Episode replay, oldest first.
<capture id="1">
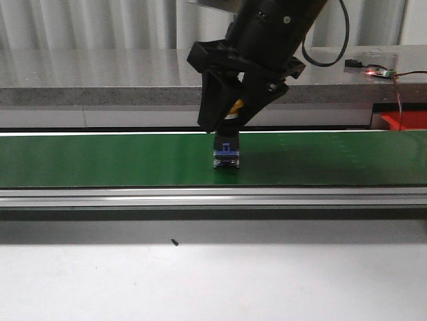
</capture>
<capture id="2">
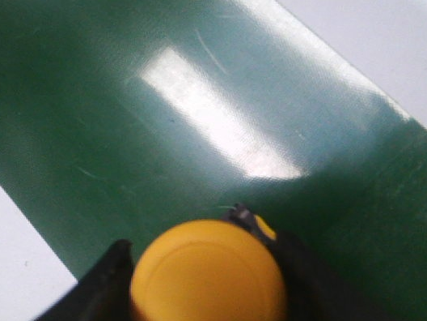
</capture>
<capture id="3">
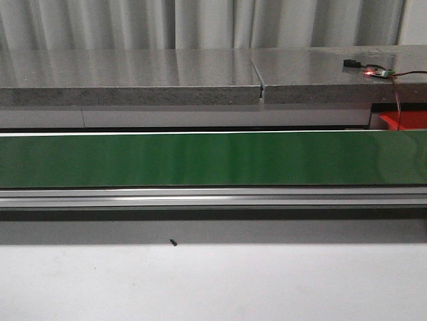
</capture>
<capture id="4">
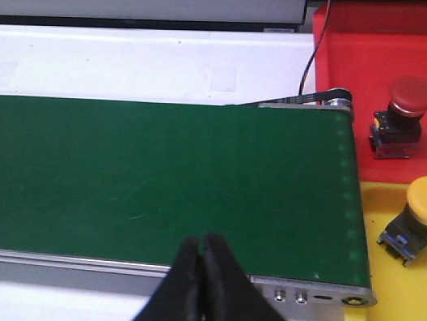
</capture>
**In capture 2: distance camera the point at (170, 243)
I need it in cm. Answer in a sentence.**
The camera is separated from the point at (170, 243) by 9.9 centimeters.

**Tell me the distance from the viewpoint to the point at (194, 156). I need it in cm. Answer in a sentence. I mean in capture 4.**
Seen from the camera, the point at (194, 156) lies at a depth of 32.1 centimeters.

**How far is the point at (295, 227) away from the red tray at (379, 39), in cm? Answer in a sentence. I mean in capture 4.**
The red tray at (379, 39) lies at a distance from the point at (295, 227) of about 31.8 centimeters.

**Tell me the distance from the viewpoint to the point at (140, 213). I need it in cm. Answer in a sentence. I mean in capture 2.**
The depth at the point at (140, 213) is 17.7 centimeters.

